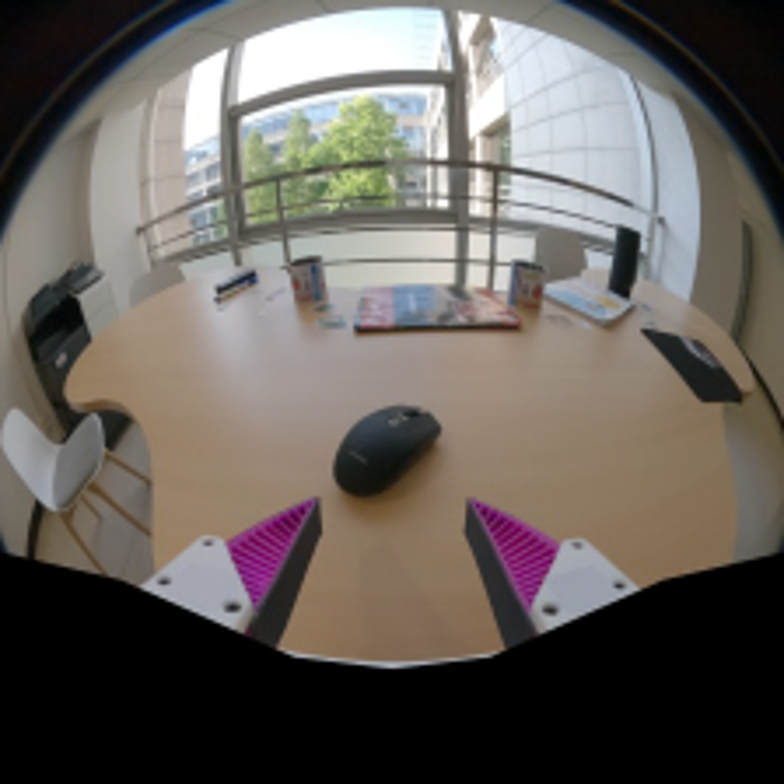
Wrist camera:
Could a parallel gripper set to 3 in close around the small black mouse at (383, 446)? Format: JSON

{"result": true}

